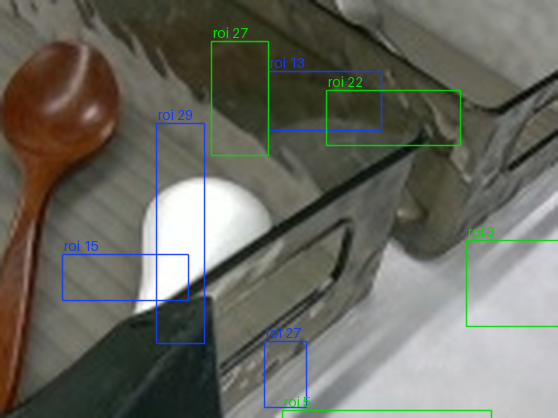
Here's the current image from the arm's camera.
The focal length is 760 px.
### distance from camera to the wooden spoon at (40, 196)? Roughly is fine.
11 inches

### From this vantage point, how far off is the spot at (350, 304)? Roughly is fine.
11 inches

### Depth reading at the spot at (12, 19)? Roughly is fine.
15 inches

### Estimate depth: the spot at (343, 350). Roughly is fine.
11 inches

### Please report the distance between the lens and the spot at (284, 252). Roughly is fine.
8 inches

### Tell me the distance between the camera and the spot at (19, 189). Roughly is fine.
12 inches

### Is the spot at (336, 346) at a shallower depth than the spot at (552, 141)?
yes

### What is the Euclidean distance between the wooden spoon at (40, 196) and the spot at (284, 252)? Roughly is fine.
4 inches

